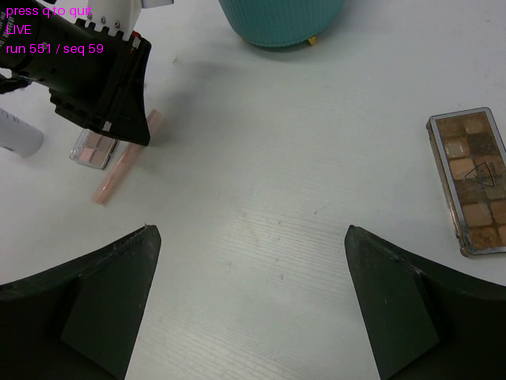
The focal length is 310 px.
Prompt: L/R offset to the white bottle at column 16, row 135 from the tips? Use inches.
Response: 11.9 inches to the left.

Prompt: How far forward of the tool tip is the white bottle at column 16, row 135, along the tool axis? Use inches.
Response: 8.9 inches.

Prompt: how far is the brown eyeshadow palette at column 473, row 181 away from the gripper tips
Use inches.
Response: 8.9 inches.

